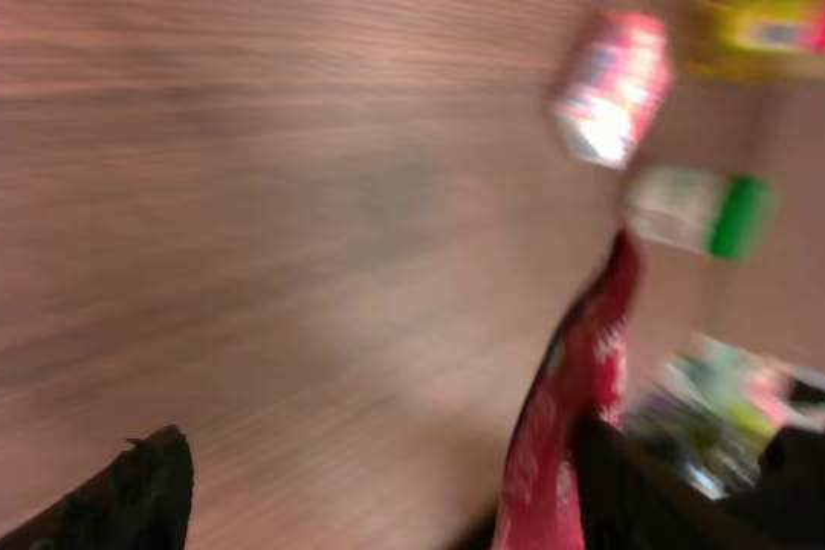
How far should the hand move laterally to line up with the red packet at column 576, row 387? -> 35 mm right
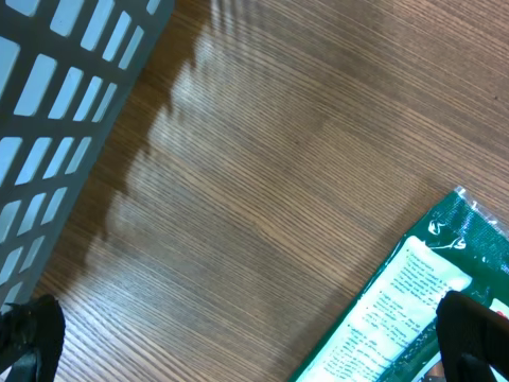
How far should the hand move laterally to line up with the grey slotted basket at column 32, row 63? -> 93 mm left
